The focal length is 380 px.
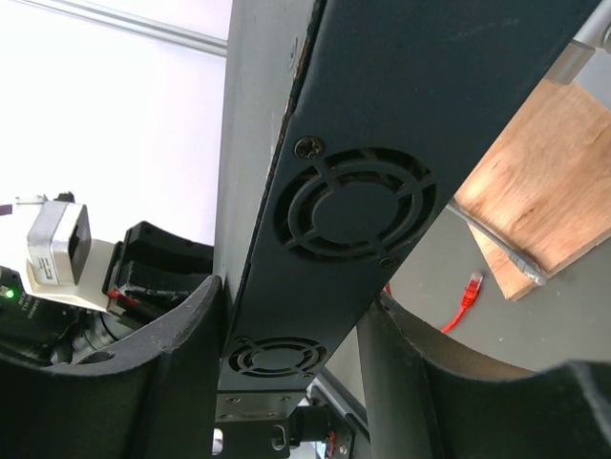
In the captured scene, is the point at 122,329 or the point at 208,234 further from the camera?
the point at 208,234

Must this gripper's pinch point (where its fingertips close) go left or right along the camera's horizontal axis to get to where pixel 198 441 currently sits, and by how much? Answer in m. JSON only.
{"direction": "left", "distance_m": 0.025}

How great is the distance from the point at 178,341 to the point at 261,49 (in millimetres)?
81

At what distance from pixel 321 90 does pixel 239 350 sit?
98 mm

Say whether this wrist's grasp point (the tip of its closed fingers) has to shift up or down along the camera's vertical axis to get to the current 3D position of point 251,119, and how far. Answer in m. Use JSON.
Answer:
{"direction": "up", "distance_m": 0.053}

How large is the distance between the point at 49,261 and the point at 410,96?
238 millimetres

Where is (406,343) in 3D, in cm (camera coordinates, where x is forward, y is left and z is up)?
(8.6, -2.3, -2.6)

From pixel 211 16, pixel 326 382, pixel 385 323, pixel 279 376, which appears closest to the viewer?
pixel 385 323

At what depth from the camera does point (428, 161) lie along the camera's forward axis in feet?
0.241

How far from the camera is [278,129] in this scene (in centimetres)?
6.6

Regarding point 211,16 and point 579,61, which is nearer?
point 579,61

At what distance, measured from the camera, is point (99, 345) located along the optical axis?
289mm

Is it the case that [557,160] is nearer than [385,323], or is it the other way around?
[385,323]

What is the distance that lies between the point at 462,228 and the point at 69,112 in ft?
2.808

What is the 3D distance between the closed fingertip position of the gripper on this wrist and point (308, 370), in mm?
36

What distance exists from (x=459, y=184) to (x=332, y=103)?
3.5 cm

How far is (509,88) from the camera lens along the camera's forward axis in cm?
6.3

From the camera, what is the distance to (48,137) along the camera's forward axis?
2.696 ft

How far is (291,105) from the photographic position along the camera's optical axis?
0.061m

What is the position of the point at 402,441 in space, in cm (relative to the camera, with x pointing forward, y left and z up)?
(8.9, -2.3, -5.0)

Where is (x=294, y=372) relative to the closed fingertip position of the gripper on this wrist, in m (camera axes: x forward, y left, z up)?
(0.003, 0.001, -0.037)

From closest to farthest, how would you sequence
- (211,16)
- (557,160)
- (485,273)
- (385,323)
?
(385,323)
(557,160)
(485,273)
(211,16)

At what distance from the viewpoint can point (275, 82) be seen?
0.074m

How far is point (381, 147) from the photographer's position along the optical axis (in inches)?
2.79

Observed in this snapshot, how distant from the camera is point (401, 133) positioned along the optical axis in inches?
2.66

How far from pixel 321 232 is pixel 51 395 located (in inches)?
2.26

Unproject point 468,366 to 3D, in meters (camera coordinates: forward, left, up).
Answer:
(0.066, -0.029, -0.024)
